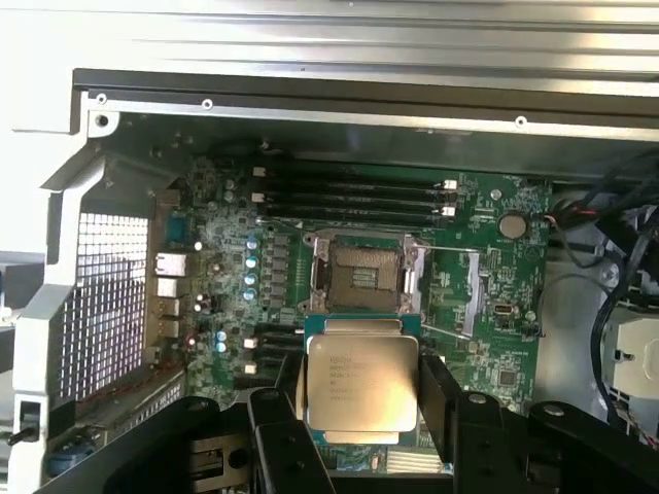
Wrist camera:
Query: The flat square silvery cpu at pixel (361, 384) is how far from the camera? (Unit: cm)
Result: Approximately 14.2 centimeters.
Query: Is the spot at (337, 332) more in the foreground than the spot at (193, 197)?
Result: yes
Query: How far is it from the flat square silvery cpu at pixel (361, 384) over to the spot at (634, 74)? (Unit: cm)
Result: That's roughly 17.6 centimeters.
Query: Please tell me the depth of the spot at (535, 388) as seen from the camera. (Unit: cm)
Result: Close to 33.5 centimeters.
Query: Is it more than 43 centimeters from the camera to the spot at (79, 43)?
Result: no
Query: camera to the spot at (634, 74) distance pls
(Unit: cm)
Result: Its depth is about 17.4 centimeters.
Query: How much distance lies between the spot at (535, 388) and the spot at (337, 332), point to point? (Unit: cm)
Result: Approximately 26.6 centimeters.
